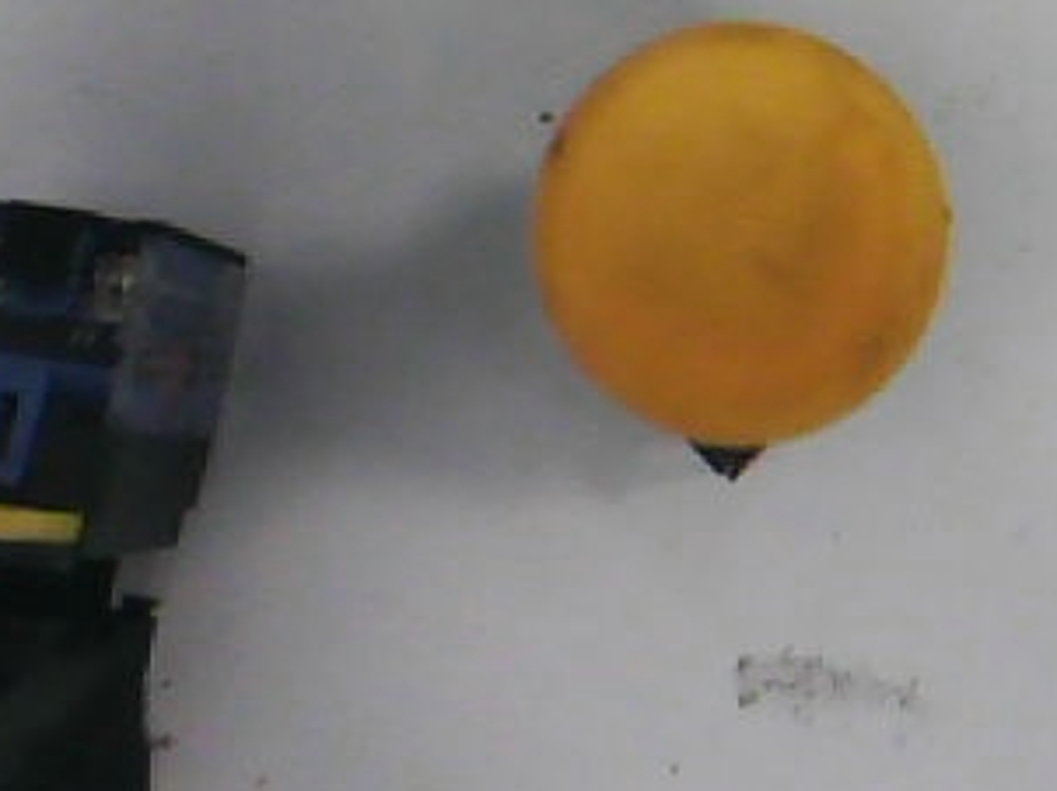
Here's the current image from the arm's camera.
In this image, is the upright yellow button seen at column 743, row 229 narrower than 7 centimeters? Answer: Yes.
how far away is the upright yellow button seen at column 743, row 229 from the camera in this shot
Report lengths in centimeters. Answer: Around 15.3 centimeters.
